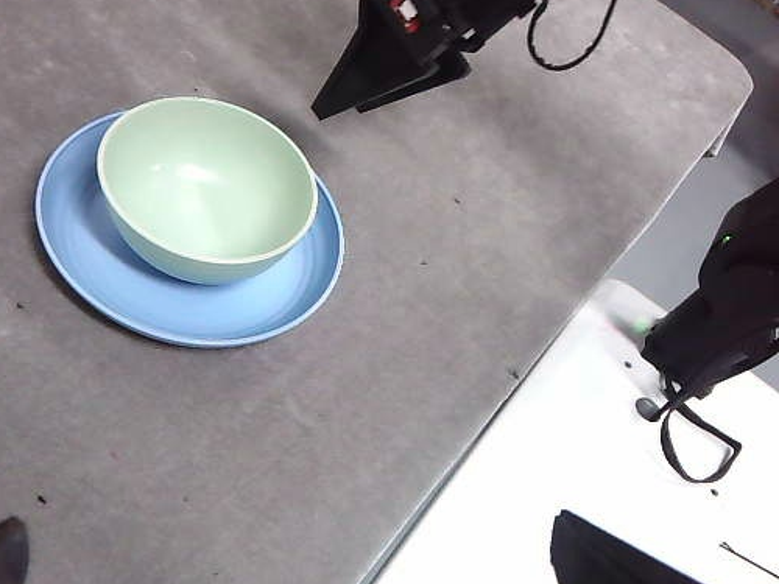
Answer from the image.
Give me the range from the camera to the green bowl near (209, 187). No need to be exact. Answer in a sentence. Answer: The scene depth at the green bowl near (209, 187) is 51 centimeters.
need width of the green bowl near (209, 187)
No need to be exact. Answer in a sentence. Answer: The green bowl near (209, 187) is approximately 13 centimeters in width.
